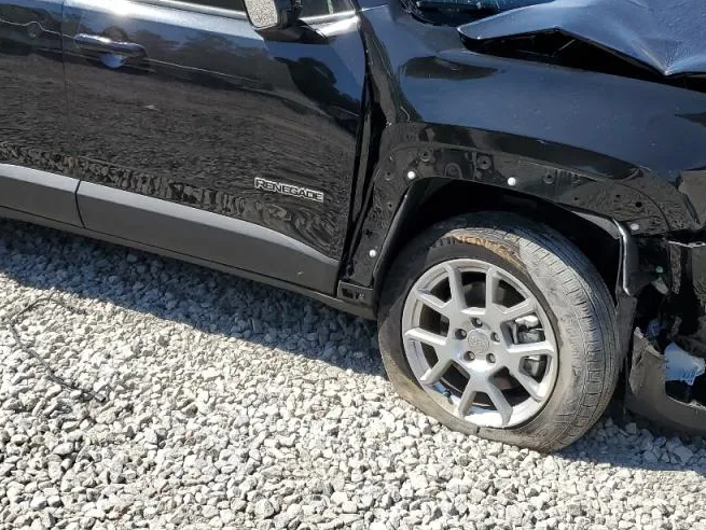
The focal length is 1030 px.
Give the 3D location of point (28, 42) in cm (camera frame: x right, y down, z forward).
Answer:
(-130, -89, 405)

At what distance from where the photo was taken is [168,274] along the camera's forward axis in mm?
4810

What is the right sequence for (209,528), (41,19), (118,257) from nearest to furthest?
1. (209,528)
2. (41,19)
3. (118,257)

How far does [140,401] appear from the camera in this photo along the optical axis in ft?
12.5

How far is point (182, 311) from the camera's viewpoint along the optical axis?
177 inches

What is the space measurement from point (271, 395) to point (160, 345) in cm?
59

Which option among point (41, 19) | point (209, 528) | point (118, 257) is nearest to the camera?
point (209, 528)

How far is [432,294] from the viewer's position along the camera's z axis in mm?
3623

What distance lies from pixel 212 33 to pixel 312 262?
911mm

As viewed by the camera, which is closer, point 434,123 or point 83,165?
point 434,123

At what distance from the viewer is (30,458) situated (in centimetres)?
345

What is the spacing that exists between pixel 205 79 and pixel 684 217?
1742 millimetres

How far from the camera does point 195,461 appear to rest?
11.4 ft

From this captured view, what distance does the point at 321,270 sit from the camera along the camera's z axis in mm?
3763

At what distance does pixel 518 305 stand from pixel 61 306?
6.86ft

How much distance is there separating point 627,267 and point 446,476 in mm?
905

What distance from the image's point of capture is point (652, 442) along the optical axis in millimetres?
3730

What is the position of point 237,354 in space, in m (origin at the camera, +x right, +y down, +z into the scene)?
(-0.46, 0.36, 4.17)

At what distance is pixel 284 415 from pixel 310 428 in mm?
127

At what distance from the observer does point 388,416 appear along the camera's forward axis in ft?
12.5

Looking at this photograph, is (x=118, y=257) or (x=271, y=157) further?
(x=118, y=257)

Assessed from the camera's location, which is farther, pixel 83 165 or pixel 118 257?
pixel 118 257

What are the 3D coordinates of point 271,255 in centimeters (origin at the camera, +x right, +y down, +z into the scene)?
(-31, -4, 384)
